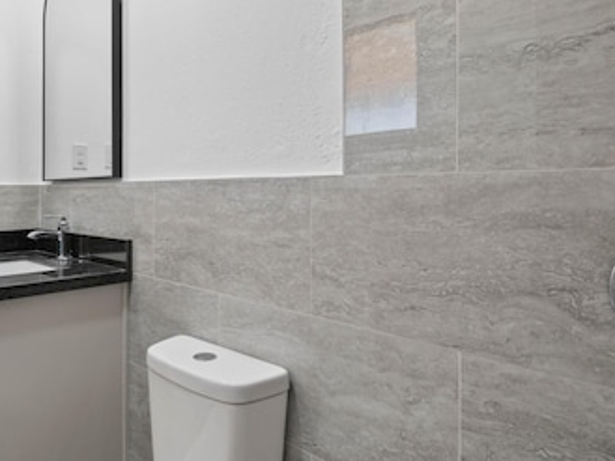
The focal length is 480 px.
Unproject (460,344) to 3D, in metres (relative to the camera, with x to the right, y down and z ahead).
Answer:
(0.24, 0.19, 0.90)

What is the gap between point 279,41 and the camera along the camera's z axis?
1.12 metres

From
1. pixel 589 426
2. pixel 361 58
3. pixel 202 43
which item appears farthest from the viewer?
pixel 202 43

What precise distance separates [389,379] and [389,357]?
0.04 metres

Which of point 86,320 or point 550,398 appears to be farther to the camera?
point 86,320

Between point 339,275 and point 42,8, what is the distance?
1854mm

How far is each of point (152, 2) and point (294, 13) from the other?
0.60 metres

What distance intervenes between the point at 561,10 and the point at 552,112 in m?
0.15

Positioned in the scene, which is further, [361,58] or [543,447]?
[361,58]

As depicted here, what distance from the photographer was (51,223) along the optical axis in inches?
73.8

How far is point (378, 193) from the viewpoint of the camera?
3.19ft

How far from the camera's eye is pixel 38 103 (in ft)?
6.25

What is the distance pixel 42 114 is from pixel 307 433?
1.70 meters

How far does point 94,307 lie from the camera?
141 cm

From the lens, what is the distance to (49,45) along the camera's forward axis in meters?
1.82

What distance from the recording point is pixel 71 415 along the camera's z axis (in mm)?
1366

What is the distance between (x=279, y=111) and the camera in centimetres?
113

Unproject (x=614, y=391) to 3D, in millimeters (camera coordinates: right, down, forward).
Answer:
(405, 217, 781)

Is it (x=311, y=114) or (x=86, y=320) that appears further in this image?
(x=86, y=320)

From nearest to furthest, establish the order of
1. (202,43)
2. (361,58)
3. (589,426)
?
1. (589,426)
2. (361,58)
3. (202,43)

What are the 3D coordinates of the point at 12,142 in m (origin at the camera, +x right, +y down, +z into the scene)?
(-1.30, -0.39, 1.88)

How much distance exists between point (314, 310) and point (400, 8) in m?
0.63

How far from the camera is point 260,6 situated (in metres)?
1.15
